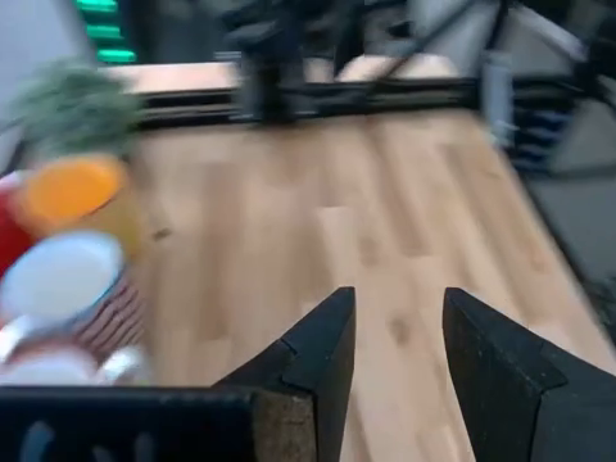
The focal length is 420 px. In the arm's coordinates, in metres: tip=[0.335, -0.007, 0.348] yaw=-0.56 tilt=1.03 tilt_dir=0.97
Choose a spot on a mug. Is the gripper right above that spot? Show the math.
Mug: at (69, 297)
Spot straight below the gripper: below the image
Gap right in the image ≈ -0.231 m
Gap up in the image ≈ 0.111 m
Image right, in the arm's axes = (cos(yaw), sin(yaw)) = (cos(-0.56), sin(-0.56)) = (0.847, -0.531)
Image up, in the arm's axes = (-sin(yaw), cos(yaw)) = (0.531, 0.847)
Move = gap right · image right + gap up · image up = -0.231 · (0.847, -0.531) + 0.111 · (0.531, 0.847) = (-0.137, 0.217) m
Goal = tip + move = (0.335, -0.007) + (-0.137, 0.217) = (0.198, 0.210) m
Length of the move = √((-0.137)² + 0.217²) = 0.257 m
Lined up (within 0.02 m)? 0.257 ≥ 0.02, so no
